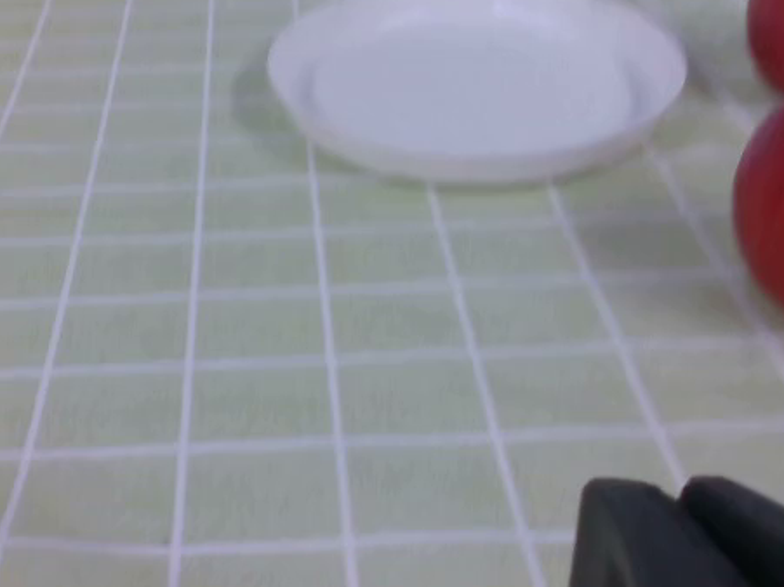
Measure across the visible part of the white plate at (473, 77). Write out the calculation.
Actual size ~ 19.8 cm
Opposite edges: (270, 80), (685, 80)
Size in pixels = 685 - 270 = 415 px
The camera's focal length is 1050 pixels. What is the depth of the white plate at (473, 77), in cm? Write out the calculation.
Depth = focal length * actual size / size in pixels = 1050 * 19.8 / 415 = 50.1 cm
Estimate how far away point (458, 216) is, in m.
0.452
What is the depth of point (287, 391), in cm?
37.2
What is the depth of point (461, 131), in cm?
50.4
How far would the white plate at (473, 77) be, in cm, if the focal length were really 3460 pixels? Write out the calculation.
Depth = focal length * actual size / size in pixels = 3460 * 19.8 / 415 = 165.1 cm
